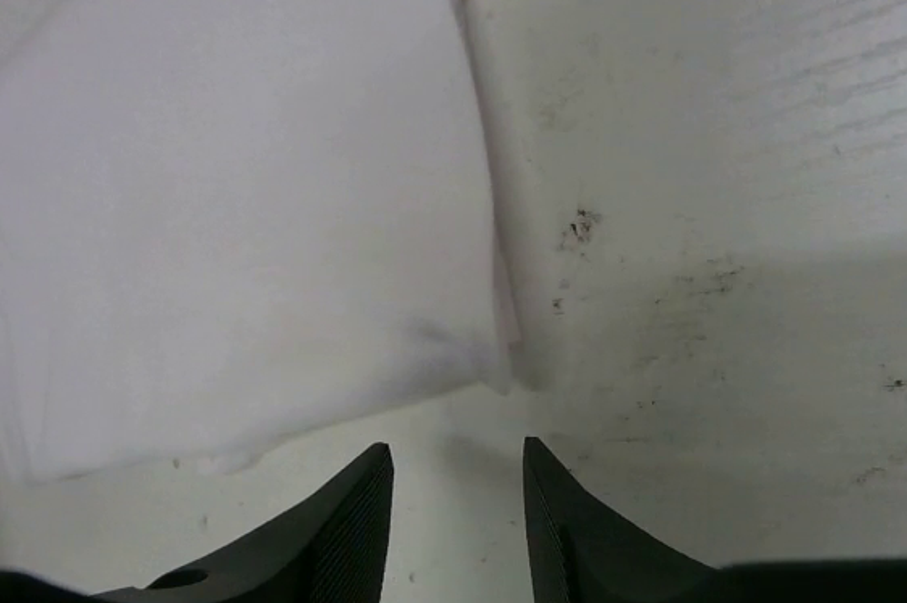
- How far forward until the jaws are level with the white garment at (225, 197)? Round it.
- 4 in
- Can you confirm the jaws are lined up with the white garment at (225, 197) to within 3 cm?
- no
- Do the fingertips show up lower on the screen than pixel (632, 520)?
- no
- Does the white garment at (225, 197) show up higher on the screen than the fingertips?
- yes
